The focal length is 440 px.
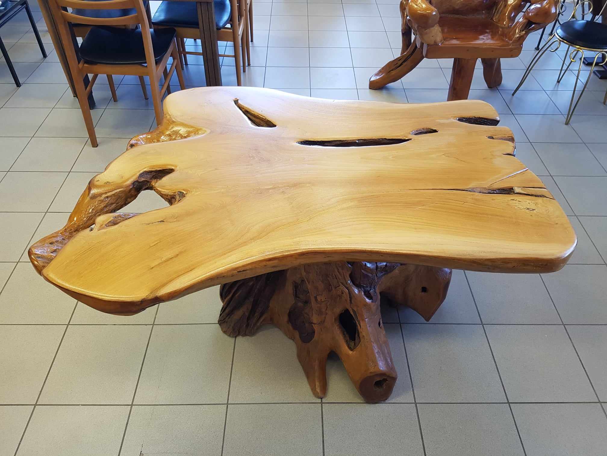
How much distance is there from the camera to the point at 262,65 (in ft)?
11.2

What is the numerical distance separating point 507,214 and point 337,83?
7.59 ft

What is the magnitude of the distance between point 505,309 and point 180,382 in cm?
132

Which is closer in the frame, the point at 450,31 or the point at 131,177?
the point at 131,177

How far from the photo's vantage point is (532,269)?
1067mm

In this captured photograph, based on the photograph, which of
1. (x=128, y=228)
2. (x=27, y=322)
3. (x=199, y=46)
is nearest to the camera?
(x=128, y=228)

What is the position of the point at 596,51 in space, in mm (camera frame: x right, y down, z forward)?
(1754, -1055, 2662)

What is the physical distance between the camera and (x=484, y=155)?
4.48ft

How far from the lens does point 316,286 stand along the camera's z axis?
1.46m

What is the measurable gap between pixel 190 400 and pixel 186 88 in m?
2.28

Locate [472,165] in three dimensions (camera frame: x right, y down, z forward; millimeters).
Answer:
(504, -186, 1324)

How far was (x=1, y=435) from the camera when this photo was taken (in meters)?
1.46

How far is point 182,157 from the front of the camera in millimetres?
1335

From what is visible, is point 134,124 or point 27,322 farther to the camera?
point 134,124

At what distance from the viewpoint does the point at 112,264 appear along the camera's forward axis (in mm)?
1033

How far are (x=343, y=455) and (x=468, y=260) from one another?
0.80 metres

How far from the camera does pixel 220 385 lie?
1.58 m

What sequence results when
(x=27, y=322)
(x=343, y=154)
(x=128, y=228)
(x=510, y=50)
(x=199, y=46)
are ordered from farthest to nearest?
(x=199, y=46)
(x=510, y=50)
(x=27, y=322)
(x=343, y=154)
(x=128, y=228)

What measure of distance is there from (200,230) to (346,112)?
74 cm

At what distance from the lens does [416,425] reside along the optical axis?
150 cm

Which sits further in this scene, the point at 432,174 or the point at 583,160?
the point at 583,160

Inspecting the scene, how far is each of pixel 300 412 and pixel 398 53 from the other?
9.96ft

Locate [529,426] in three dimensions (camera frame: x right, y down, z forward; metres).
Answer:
(0.76, 0.67, 1.50)
